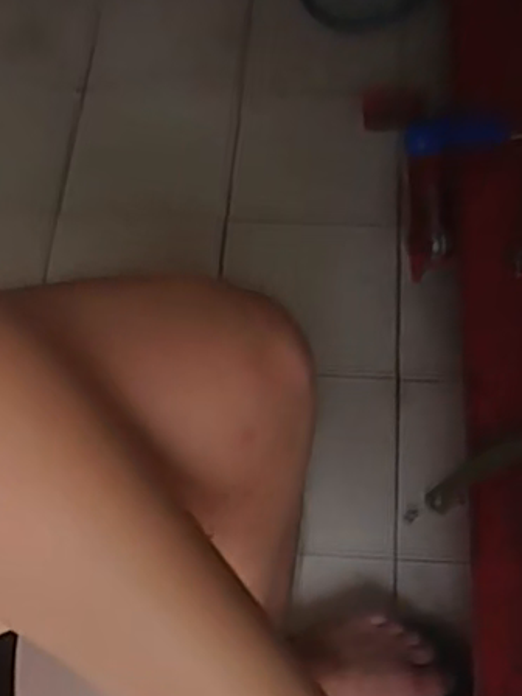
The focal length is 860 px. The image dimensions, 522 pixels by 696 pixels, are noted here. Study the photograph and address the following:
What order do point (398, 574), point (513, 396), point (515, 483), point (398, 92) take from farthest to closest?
point (398, 92)
point (398, 574)
point (513, 396)
point (515, 483)

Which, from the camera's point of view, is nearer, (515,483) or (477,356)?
(515,483)

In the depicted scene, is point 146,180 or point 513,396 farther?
point 146,180

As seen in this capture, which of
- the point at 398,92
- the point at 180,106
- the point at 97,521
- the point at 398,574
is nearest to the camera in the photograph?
the point at 97,521

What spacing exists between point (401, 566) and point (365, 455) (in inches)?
4.75

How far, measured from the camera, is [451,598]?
0.78 metres

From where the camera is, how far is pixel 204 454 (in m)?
0.32

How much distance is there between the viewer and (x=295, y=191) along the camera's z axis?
1.06 m

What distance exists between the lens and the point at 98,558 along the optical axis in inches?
9.89

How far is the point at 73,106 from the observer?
1107mm

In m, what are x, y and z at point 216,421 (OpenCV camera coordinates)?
(-0.016, 0.028, 0.314)

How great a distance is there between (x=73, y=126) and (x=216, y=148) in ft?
0.57

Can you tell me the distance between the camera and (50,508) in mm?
255

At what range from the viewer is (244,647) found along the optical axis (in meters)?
0.25

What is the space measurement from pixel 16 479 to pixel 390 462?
0.64 m

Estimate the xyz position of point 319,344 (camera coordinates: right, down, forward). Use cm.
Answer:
(6.9, -0.1, 102.2)

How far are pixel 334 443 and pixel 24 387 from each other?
64.0 centimetres

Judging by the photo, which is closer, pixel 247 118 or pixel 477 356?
pixel 477 356

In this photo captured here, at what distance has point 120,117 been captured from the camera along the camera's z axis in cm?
110.5

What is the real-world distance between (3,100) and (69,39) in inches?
4.80

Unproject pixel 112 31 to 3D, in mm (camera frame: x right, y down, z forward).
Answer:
(-182, -381, 1133)

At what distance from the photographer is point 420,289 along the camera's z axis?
2.977 feet

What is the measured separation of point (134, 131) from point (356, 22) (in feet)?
0.99
